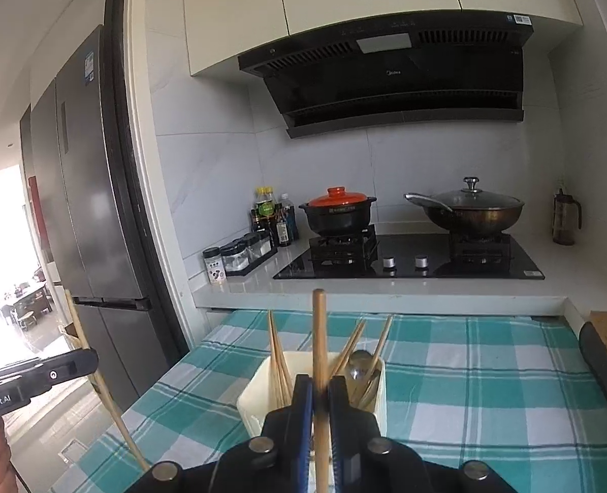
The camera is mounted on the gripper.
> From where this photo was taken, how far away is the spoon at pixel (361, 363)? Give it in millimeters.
It's roughly 366 millimeters from the lens.
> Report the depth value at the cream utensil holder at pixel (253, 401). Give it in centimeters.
About 34.5 centimeters from the camera.
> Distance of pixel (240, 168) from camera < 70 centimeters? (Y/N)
N
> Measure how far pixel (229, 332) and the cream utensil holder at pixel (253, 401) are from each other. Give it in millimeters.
Best guess: 430 millimeters.
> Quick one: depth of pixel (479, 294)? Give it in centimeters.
Estimated at 60.3 centimeters.
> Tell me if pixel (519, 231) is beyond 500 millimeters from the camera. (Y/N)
Y
